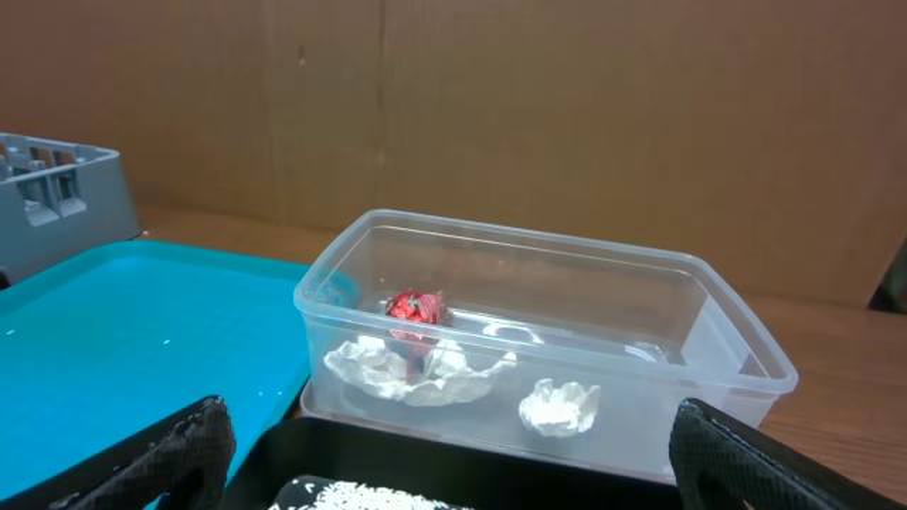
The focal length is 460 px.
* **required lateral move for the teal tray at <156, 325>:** left
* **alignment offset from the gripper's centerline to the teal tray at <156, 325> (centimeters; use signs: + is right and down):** -27, 16
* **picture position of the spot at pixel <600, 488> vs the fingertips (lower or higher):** lower
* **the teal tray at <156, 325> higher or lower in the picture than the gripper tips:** higher
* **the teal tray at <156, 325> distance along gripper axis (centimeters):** 27
